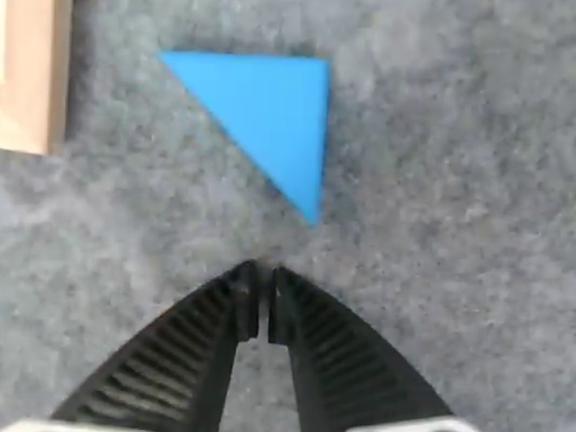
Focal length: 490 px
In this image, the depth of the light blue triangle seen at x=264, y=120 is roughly 9.9 cm.
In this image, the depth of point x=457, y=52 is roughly 10.4 cm.
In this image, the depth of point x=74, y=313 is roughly 12.0 cm.
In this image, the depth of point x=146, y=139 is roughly 10.8 cm.
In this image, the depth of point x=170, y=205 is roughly 11.3 cm.
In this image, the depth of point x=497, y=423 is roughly 13.4 cm.
